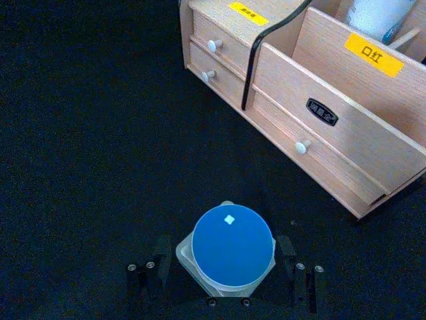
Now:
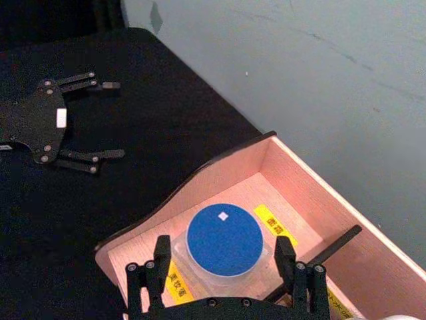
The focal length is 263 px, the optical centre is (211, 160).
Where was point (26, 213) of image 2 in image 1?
[94, 36]
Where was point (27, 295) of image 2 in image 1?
[116, 76]
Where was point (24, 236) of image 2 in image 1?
[98, 48]
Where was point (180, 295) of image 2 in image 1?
[252, 16]
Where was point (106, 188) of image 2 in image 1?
[155, 19]
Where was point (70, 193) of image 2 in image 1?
[126, 23]
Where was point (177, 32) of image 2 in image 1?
out of view
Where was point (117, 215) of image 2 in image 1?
[171, 32]
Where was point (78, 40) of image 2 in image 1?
out of view
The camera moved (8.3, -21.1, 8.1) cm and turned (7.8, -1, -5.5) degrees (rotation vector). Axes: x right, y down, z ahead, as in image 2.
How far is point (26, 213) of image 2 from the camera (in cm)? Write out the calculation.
Same point in image 1: (94, 36)
Lens distortion: small
Corrected for the turn = (94, 36) rotated by (-7.8, 1, 5.5) degrees = (116, 68)
Parallax in y = 68 - 213 = -145 px
Pixels from centre = 68 - 160 = -92 px
Depth = (focal length * move down - pixels from centre * move ahead) / parallax = (263 * (-21.1) - (-92) * 8.1) / (-145) = (-5549.3 - (-745.2)) / (-145) = -4804.1 / (-145) = 33.1 cm
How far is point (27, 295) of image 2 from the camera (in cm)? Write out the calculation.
Same point in image 1: (116, 76)
Lens distortion: small
Corrected for the turn = (116, 76) rotated by (-7.8, 1, 5.5) degrees = (131, 106)
Parallax in y = 106 - 295 = -189 px
Pixels from centre = 106 - 160 = -54 px
Depth = (focal length * move down - pixels from centre * move ahead) / parallax = (263 * (-21.1) - (-54) * 8.1) / (-189) = (-5549.3 - (-437.4)) / (-189) = -5111.9 / (-189) = 27.0 cm
